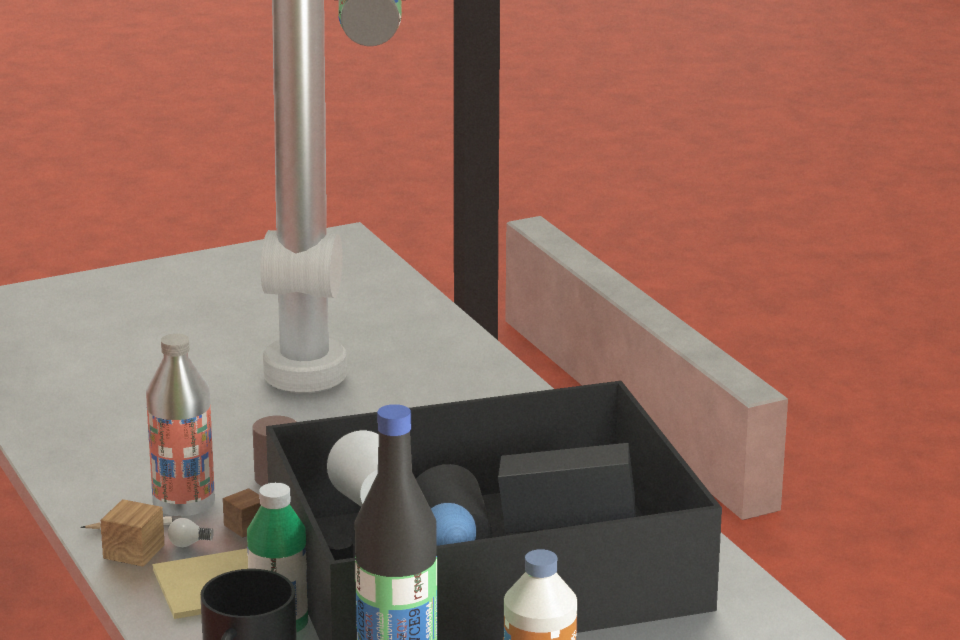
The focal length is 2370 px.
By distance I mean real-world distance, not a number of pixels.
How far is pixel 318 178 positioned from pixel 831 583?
4.234 ft

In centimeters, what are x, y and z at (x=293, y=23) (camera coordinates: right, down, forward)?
(-21.3, -33.8, 270.5)

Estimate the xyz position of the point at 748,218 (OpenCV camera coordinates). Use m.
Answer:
(0.571, -0.216, 5.039)

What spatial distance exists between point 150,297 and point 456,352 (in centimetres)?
43.6

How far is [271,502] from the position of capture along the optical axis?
2317mm

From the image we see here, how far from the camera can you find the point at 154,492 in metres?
2.592

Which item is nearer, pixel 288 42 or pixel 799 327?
pixel 288 42

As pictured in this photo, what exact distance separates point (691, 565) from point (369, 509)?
1.252ft

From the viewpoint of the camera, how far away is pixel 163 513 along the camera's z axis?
2591 millimetres

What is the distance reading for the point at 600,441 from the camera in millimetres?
2640

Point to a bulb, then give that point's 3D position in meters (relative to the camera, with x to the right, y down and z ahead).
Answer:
[187, 532], at (-0.309, 0.225, 2.508)

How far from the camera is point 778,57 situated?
6027mm

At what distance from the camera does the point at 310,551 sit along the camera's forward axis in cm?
235.0

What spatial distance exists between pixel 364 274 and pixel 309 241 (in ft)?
1.282

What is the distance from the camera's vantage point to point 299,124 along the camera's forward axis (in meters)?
2.748

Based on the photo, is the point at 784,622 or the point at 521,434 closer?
the point at 784,622

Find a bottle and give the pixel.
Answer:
(180,432)

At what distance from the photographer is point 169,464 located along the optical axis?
2.560 m
